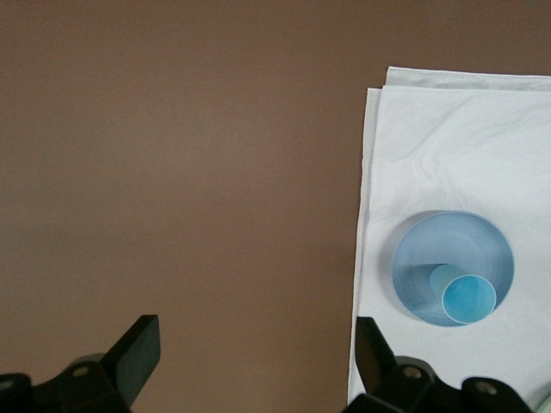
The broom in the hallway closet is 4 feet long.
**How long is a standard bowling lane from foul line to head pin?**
It is 60 feet, or about 18.3 meters.

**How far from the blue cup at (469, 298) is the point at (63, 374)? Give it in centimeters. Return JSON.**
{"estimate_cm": 56.1}

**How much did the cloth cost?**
I can't tell the cloth's price from the photo.

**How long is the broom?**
4 feet

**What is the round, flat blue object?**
A plate

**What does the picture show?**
A robot gripper is above a brown surface, with blue tableware on a white cloth to the right.

